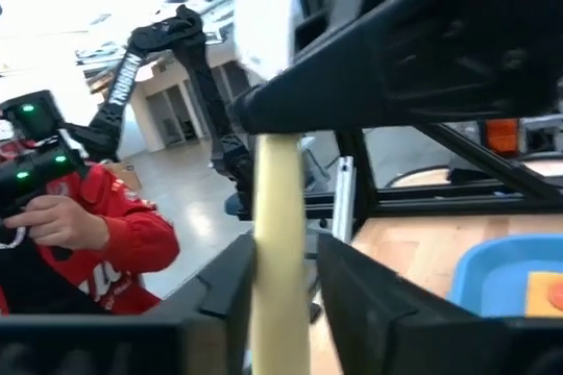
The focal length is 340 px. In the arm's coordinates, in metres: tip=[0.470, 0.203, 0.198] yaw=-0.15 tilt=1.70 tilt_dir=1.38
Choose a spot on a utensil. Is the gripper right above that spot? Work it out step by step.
Utensil: at (278, 207)
Where the gripper would land: (282, 247)
Gap right in the picture ≈ 0.002 m
Gap up in the picture ≈ -0.002 m
Picture right, in the arm's axes = (cos(yaw), sin(yaw)) = (cos(-0.15), sin(-0.15)) = (0.989, -0.149)
Picture up, in the arm's axes = (-sin(yaw), cos(yaw)) = (0.149, 0.989)
Move = gap right · picture right + gap up · picture up = 0.002 · (0.989, -0.149) + (-0.002) · (0.149, 0.989) = (0.002, -0.002) m
Target = tip + move = (0.470, 0.203) + (0.002, -0.002) = (0.472, 0.201) m
Distance to move = √(0.002² + (-0.002)²) = 0.003 m
Lined up (within 0.02 m)? 0.003 < 0.02, so yes
